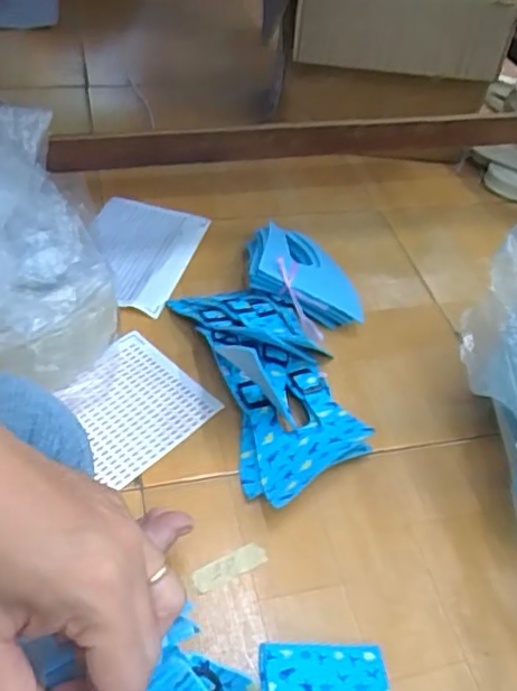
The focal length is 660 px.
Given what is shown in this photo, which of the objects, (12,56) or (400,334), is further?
(12,56)

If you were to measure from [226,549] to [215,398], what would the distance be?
0.543 ft

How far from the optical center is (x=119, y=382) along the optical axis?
699mm

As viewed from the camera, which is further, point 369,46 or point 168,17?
point 168,17

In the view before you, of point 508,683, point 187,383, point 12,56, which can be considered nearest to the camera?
point 508,683

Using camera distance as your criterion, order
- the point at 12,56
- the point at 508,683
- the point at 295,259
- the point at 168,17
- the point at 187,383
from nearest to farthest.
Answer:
the point at 508,683 < the point at 187,383 < the point at 295,259 < the point at 12,56 < the point at 168,17

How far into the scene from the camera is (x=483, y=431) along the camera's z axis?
0.735 m

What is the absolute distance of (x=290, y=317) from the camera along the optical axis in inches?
30.19

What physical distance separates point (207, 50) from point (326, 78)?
378 millimetres

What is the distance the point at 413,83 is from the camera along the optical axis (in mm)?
968

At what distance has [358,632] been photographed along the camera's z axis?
22.21 inches

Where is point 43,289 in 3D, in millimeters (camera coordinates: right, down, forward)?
(-222, -58, 664)

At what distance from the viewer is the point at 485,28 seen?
895 mm

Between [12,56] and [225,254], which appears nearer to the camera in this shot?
[225,254]

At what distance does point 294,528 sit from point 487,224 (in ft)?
1.905

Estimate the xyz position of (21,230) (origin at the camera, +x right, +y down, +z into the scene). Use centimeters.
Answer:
(-24.3, -11.9, 65.6)

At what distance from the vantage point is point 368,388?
756 mm

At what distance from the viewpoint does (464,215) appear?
0.986 metres

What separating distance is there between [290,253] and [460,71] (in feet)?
1.325

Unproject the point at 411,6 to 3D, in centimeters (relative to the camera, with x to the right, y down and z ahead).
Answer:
(20.9, -46.5, 88.3)

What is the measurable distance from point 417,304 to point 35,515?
2.297 feet

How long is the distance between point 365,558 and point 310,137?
455 mm

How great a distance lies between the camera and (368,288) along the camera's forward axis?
0.874 meters
